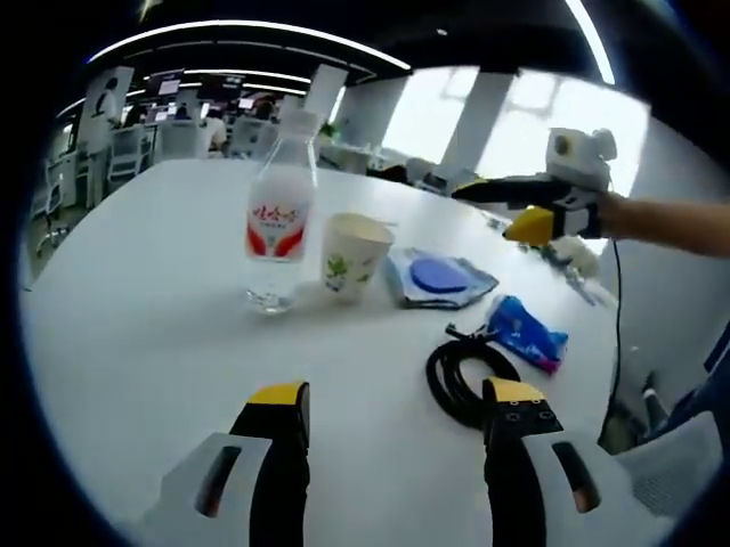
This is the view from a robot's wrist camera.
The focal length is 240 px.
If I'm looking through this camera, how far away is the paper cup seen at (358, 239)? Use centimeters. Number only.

21.5

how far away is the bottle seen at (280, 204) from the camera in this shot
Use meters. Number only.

0.154

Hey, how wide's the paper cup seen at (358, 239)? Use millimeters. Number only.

58

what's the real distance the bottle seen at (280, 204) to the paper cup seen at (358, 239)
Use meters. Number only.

0.081

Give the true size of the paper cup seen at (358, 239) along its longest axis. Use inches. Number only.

3.5

